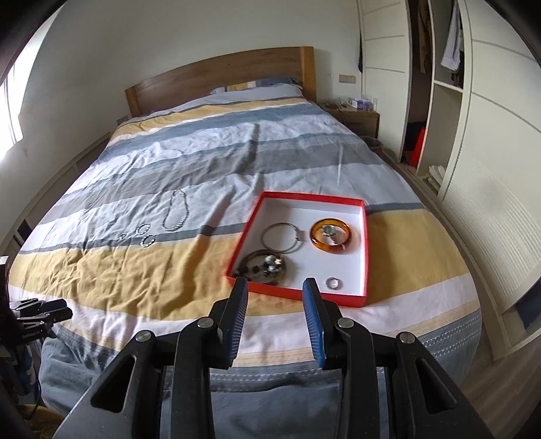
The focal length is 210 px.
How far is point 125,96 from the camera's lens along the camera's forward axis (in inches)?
54.59

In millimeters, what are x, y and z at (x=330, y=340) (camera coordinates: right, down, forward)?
(21, 42, 70)

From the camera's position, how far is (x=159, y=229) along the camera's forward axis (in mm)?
435

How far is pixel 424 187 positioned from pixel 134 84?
2.682m

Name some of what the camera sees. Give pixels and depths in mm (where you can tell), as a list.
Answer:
- thin wire bangle [281, 238]
- red box [363, 236]
- long beaded chain necklace [175, 211]
- small plain ring [333, 283]
- glossy amber bangle [331, 235]
- bed [152, 290]: 316 mm

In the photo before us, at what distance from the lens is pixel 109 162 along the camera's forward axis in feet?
3.141

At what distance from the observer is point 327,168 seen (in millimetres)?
527

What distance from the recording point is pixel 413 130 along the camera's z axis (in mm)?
1155

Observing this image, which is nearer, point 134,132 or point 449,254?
point 449,254

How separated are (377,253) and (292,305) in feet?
0.549

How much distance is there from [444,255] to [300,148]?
52.2 cm

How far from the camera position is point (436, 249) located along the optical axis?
0.303 metres

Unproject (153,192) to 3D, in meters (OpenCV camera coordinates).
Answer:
(-0.374, -0.115, 0.556)

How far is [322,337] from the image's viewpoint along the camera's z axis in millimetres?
72

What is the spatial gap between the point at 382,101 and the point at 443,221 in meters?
1.109

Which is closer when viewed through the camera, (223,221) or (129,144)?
(223,221)

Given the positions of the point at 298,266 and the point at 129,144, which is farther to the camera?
the point at 129,144

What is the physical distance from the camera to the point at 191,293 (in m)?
0.319
